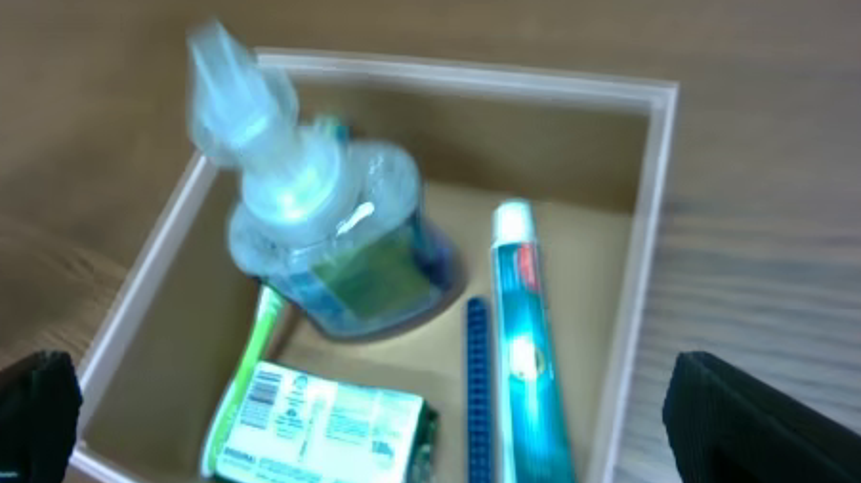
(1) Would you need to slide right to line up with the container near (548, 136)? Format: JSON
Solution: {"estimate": true}
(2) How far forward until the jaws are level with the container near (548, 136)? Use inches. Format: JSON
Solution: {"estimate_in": 6.9}
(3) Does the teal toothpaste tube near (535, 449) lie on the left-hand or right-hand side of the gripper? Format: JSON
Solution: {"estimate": "right"}
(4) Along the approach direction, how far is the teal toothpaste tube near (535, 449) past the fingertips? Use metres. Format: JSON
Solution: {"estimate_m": 0.106}
